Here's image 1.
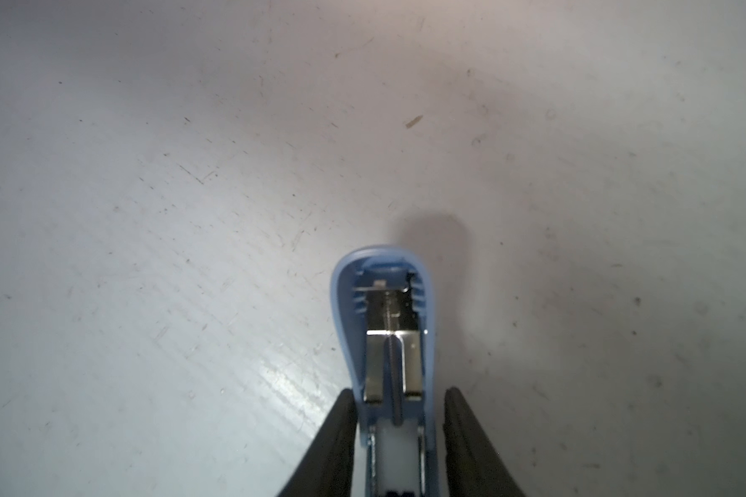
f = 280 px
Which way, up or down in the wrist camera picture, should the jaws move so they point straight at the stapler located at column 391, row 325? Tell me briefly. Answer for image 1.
In the picture, up.
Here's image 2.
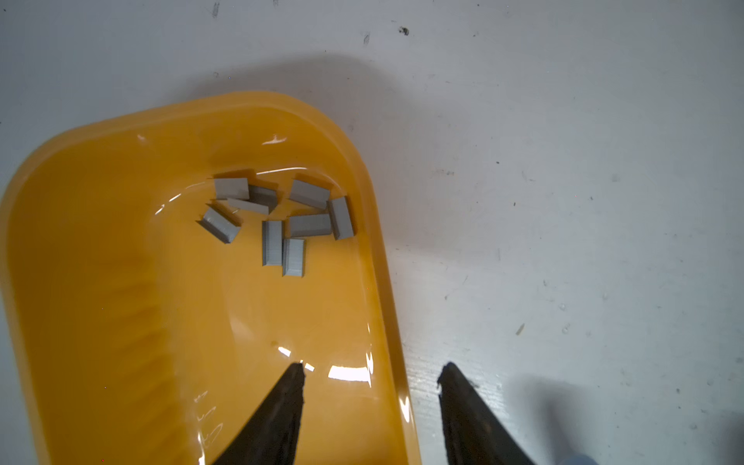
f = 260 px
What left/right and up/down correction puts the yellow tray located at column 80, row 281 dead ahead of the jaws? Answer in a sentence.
Adjust 15 centimetres to the left and 0 centimetres up.
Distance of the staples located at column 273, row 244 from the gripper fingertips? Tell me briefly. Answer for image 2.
11 centimetres from the fingertips.
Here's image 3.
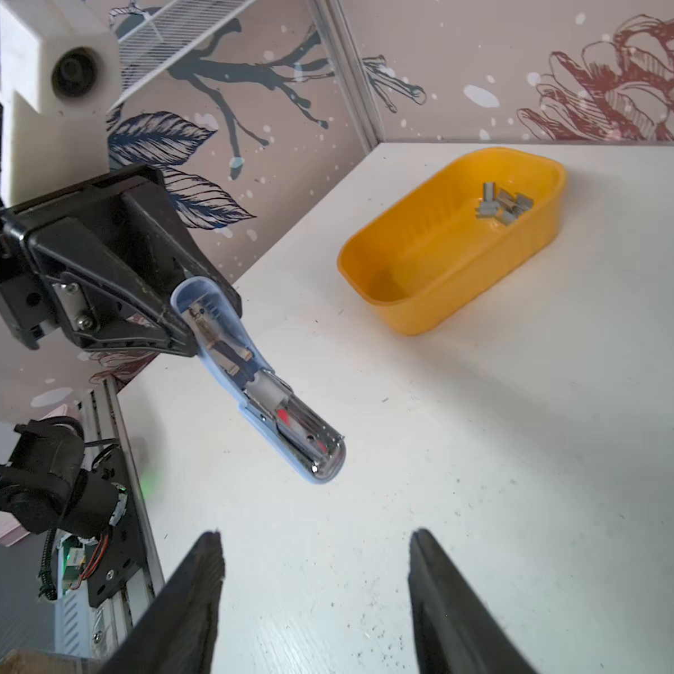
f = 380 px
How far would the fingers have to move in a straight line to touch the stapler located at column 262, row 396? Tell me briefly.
roughly 10 centimetres
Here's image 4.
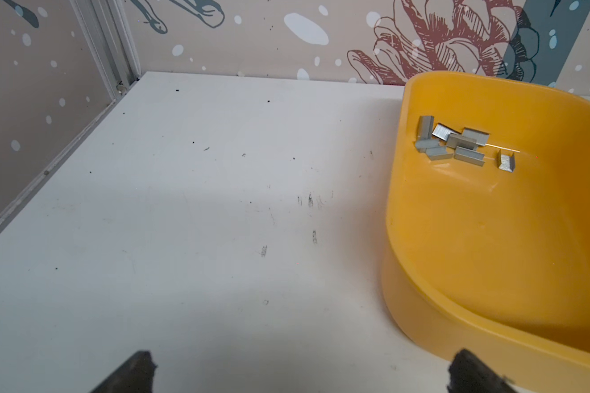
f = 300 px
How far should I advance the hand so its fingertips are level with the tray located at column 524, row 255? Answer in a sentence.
The tray located at column 524, row 255 is 12 centimetres ahead.
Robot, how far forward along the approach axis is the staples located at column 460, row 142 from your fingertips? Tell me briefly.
23 centimetres ahead.
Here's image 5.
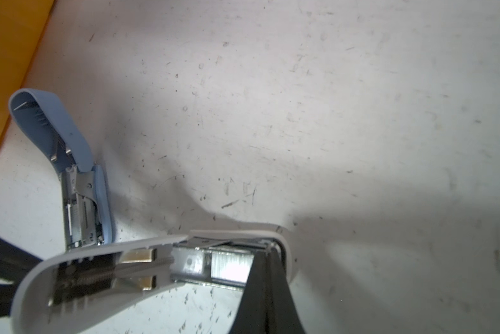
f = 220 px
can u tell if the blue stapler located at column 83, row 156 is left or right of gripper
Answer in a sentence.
It's left for the blue stapler located at column 83, row 156.
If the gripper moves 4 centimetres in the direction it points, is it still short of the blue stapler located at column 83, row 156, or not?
Yes.
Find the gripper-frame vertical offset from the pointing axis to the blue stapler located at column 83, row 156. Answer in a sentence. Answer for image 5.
Move 1 centimetre up.
